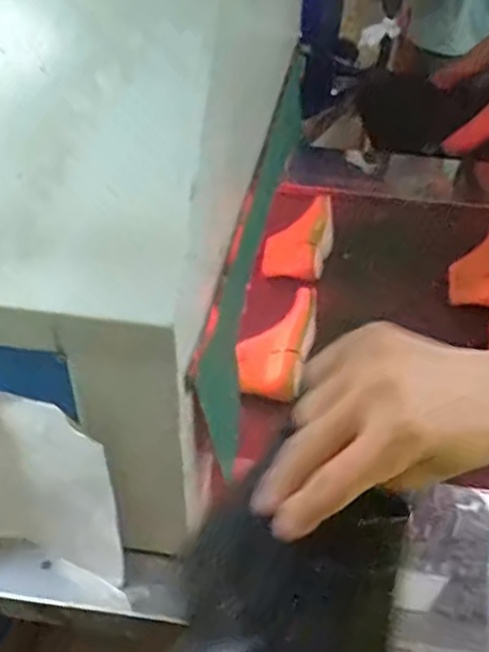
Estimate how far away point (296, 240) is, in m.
1.292
